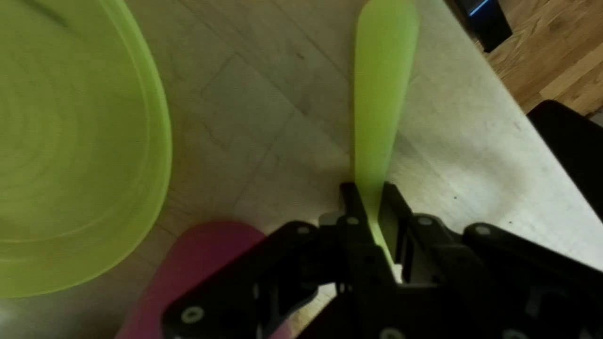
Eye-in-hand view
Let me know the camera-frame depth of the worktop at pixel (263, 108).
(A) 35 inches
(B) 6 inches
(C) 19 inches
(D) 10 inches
B
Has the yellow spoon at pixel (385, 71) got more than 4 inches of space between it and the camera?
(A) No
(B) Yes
B
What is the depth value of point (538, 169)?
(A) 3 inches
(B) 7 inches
B
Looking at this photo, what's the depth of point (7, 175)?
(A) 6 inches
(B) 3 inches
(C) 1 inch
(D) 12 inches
A
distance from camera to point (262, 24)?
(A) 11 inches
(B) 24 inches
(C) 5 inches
C
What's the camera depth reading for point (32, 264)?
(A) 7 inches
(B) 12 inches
A
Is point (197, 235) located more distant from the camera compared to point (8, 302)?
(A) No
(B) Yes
A
